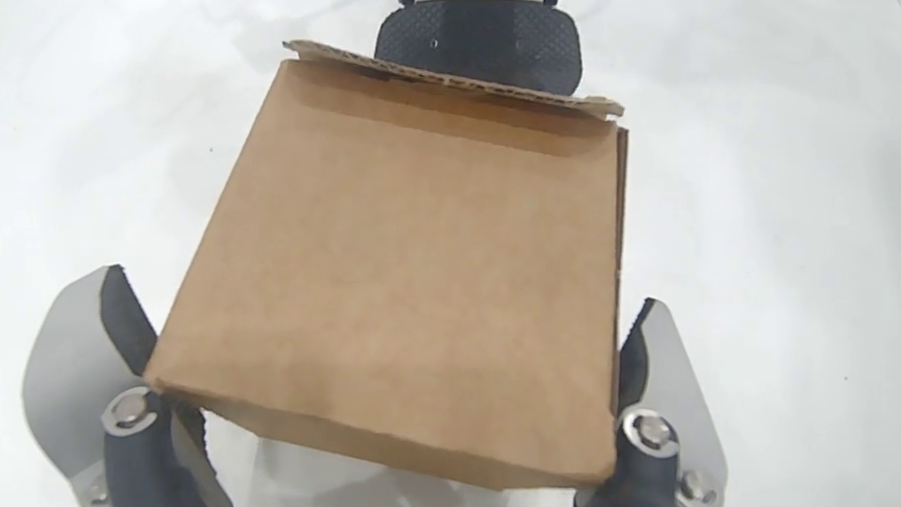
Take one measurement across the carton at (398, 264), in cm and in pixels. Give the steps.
True size ≈ 8.5 cm
Opposite edges: (206, 226), (619, 308)
Apparent size = √((619 − 206)² + (308 − 226)²) = 421 px
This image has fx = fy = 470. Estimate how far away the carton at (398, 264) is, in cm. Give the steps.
Distance from the camera = focal length × true size ÷ apparent size = 470 × 8.5 ÷ 421 = 9.5 cm
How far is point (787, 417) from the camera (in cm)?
16.0
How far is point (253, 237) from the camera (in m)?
0.095
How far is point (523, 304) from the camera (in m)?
0.089
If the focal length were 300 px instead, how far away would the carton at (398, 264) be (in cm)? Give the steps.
Distance from the camera = focal length × true size ÷ apparent size = 300 × 8.5 ÷ 421 = 6.1 cm
